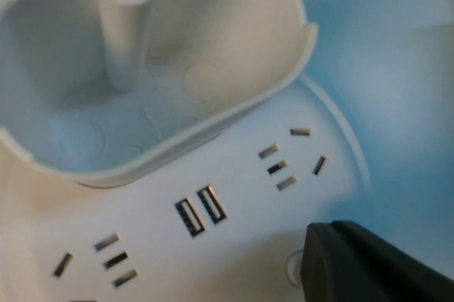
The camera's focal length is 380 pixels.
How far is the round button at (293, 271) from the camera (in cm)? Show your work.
Actual span ≈ 1.1 cm
Endpoints: (293, 285), (294, 251)
Apparent span = √((294 − 293)² + (285 − 251)²) = 34 px
Distance from the camera = focal length × actual span ÷ apparent span = 380 × 1.1 ÷ 34 = 12.3 cm
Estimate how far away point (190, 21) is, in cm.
12.6
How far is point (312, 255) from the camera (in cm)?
10.6
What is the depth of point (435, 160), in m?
0.170
